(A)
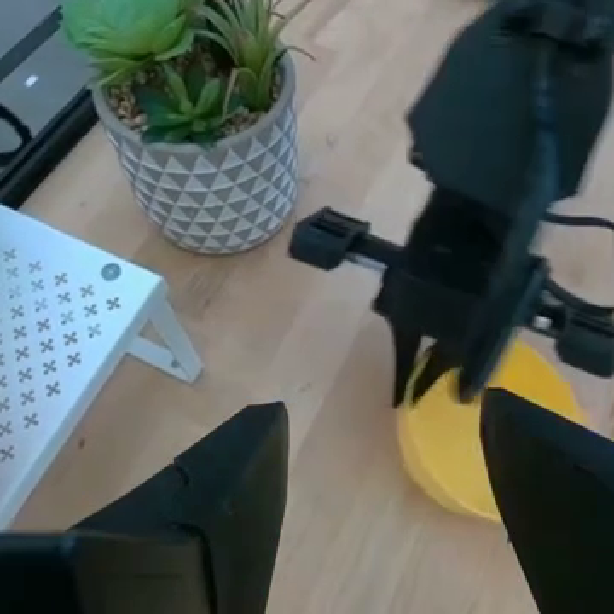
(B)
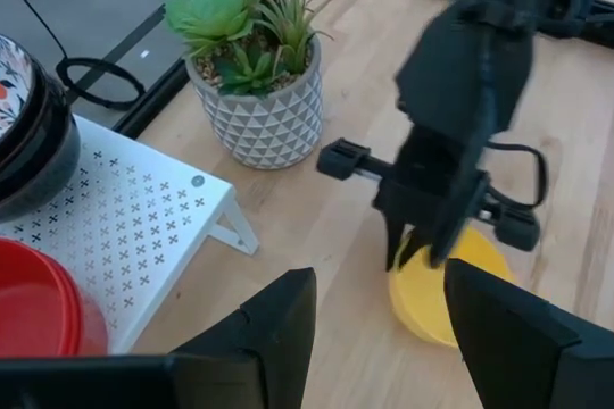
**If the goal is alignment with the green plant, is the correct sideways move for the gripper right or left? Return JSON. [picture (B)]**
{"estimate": "left"}

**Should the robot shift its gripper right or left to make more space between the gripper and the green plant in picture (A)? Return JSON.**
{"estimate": "right"}

